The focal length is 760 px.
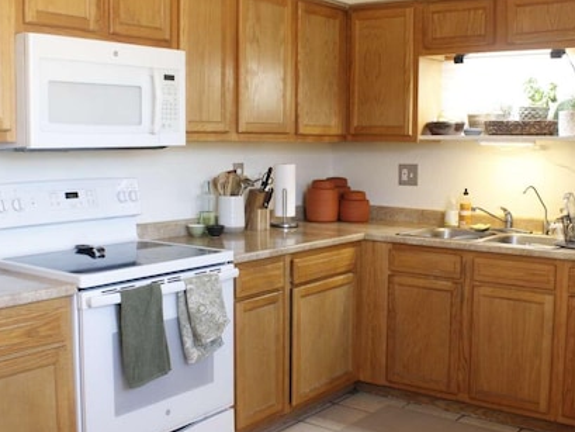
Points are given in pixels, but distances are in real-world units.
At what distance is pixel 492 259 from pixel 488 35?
46.2 inches

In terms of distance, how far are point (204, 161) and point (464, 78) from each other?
5.11ft

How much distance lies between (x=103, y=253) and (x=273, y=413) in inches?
43.6

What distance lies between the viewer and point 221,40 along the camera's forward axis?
3.58 metres

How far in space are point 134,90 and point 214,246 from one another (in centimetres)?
77

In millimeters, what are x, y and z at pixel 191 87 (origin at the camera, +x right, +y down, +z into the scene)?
(-431, -578, 3457)

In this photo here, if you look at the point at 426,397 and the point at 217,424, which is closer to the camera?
the point at 217,424

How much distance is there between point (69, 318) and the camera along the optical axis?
2572 millimetres

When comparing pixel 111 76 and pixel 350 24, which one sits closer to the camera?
pixel 111 76

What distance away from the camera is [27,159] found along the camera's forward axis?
314cm

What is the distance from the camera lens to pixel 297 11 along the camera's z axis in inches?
160

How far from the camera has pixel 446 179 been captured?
4.39 metres

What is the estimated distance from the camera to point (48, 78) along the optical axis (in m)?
2.80

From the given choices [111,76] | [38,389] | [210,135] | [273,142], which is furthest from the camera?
[273,142]

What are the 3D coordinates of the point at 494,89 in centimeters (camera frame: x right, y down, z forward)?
(115, -70, 420)

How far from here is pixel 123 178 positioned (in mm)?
3485

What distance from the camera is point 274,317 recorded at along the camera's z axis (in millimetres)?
3482

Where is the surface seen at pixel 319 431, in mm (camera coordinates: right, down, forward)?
(155, 1030, 3640)

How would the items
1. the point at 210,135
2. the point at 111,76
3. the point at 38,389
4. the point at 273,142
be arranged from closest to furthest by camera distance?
the point at 38,389 → the point at 111,76 → the point at 210,135 → the point at 273,142

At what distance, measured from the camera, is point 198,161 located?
3.94m

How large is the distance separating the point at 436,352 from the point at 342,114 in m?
1.49

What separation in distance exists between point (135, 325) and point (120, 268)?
0.23m

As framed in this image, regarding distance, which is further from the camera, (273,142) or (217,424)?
(273,142)
